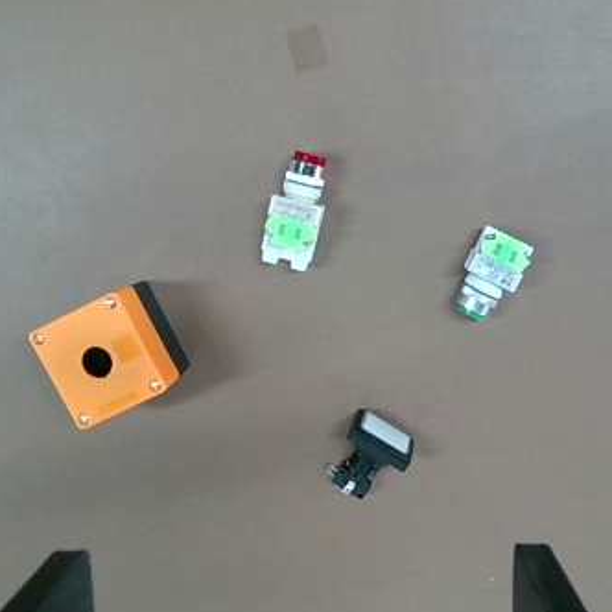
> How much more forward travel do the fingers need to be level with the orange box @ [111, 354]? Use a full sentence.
The along-axis distance from the fingertips to the orange box works out to 32.3 centimeters.
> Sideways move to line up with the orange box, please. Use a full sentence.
The left-right offset of the orange box with respect to the end effector is 15.5 centimeters to the left.
